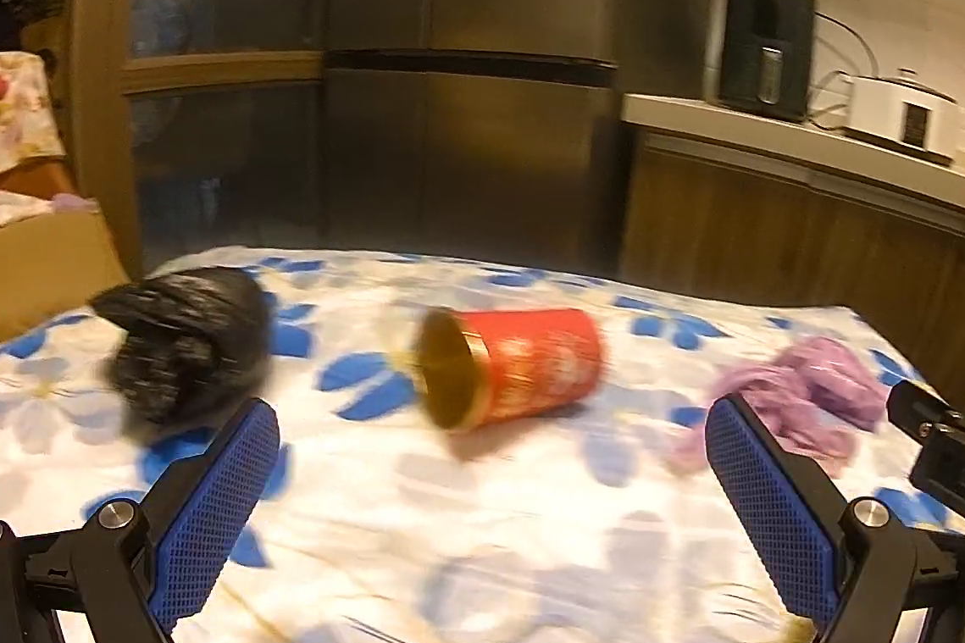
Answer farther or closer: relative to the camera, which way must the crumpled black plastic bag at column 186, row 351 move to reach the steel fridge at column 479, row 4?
farther
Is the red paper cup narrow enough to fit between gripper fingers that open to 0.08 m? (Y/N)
Y
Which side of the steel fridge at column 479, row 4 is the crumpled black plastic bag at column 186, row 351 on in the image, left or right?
left
